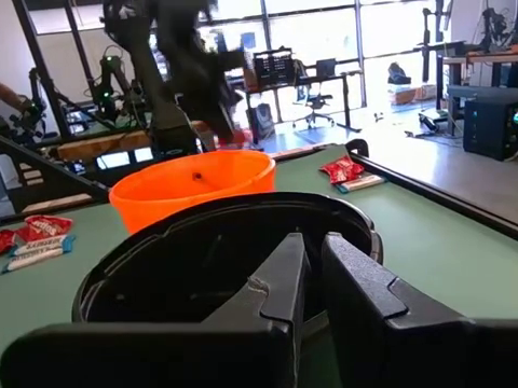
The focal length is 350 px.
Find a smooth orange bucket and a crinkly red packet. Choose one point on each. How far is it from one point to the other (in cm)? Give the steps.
Smooth orange bucket: at (194, 179), depth ≈ 47.3 cm
Crinkly red packet: at (45, 226), depth ≈ 62.6 cm
Difference across the image ≈ 31.9 cm
Depth difference = 62.6 - 47.3 = 15.3 cm
Straight-line distance = √(difference across the image² + depth difference²) = √(31.9² + 15.3²) = 35.4 cm
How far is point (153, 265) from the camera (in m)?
0.243
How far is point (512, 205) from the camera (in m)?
2.350
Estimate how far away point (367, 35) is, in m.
4.788
